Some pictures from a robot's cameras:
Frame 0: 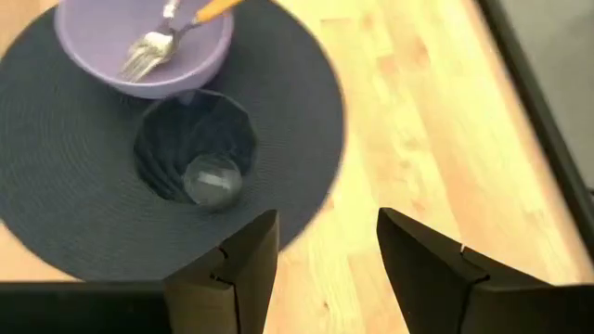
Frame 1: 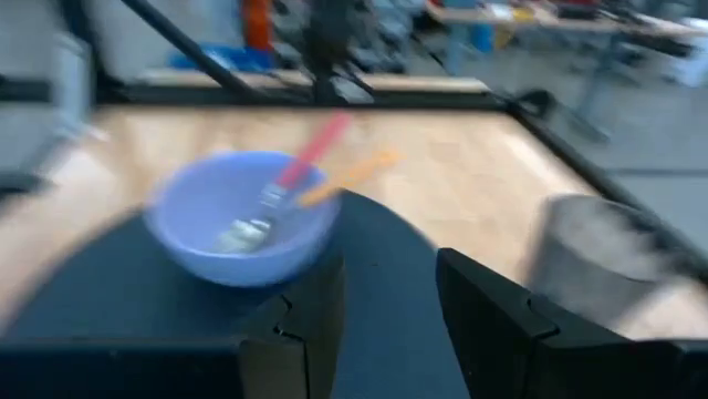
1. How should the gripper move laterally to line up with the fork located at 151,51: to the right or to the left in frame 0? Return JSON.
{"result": "left"}
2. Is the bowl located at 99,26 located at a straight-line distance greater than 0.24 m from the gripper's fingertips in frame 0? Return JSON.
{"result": true}
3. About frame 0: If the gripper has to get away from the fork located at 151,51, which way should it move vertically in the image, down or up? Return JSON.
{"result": "down"}
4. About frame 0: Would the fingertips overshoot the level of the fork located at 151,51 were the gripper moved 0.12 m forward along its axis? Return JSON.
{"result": false}
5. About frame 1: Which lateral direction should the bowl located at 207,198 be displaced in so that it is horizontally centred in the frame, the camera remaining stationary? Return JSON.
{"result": "right"}
